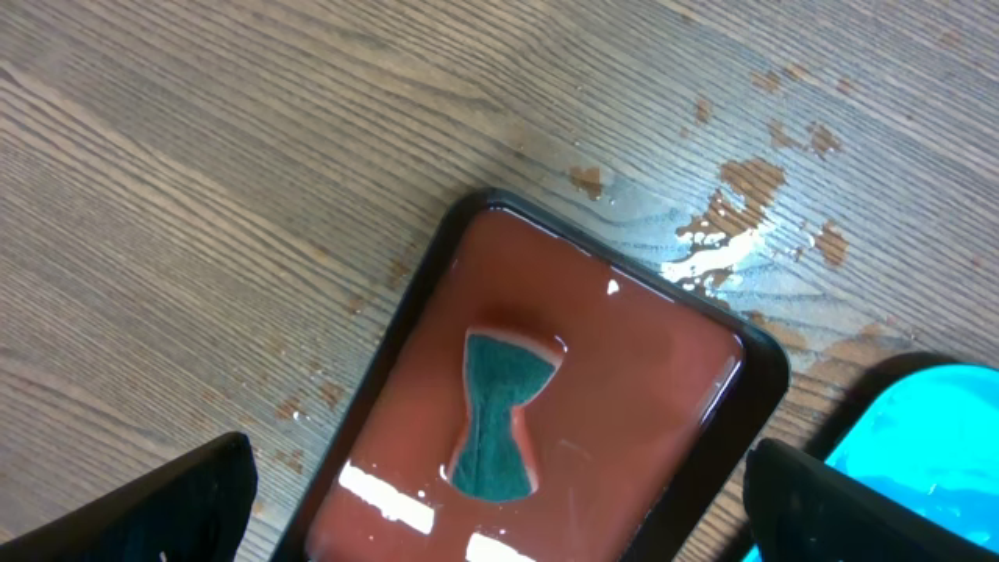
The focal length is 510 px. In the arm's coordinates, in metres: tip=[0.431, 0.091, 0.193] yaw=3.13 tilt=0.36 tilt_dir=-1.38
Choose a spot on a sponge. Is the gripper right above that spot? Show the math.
Sponge: pixel (511, 359)
Going straight down, the gripper lands at: (526, 308)
Offset right in the picture ≈ -0.007 m
Offset up in the picture ≈ -0.024 m
Picture right, in the arm's axes = (cos(yaw), sin(yaw)) = (cos(3.13), sin(3.13)) = (-1.000, 0.012)
Picture up, in the arm's axes = (-sin(yaw), cos(yaw)) = (-0.012, -1.000)
Move = offset right * picture right + offset up * picture up = -0.007 * (-1.000, 0.012) + (-0.024) * (-0.012, -1.000) = (0.007, 0.024) m
New position = tip + move = (0.431, 0.091) + (0.007, 0.024) = (0.438, 0.115) m
Length of the move = sqrt(0.007^2 + 0.024^2) = 0.025 m
Lined up (within 0.02 m)? 0.025 >= 0.02, so no
